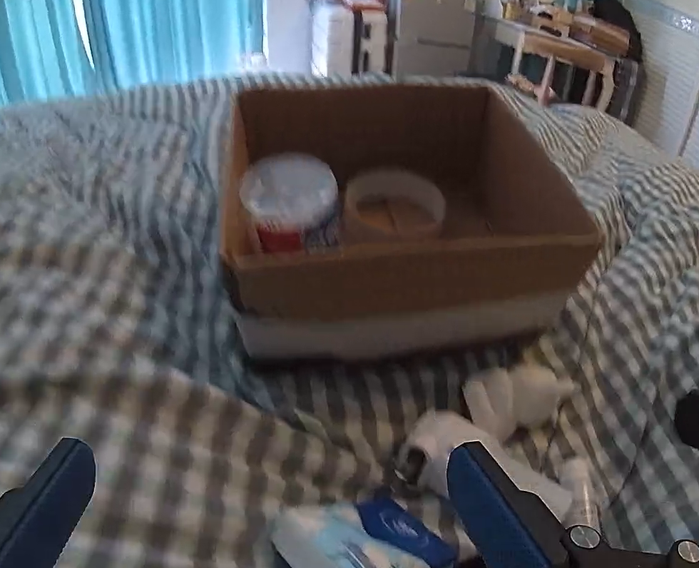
> distance from the point at (26, 362) to the point at (464, 427) in centimeters? Number only.
22.1
> the depth at the point at (437, 88) in centimeters? Number only.
33.3
> Report the depth value at the point at (336, 65). Report lengths in centimeters. Number only.
177.4
> How much distance separates the camera from the point at (436, 560) in centimeters? Number only.
16.0
> Compare the depth of the point at (26, 362) and the point at (106, 514); which is closer to the camera?
point at (106, 514)
> Depth reading at the point at (411, 419) in centimeters? Number only.
25.4
> How far is the point at (464, 427) from me, looking through this camera in centimeters? Number only.
22.1
> how far between the point at (437, 88) and the point at (106, 514)
Report lengths in centimeters. Number only.
36.0
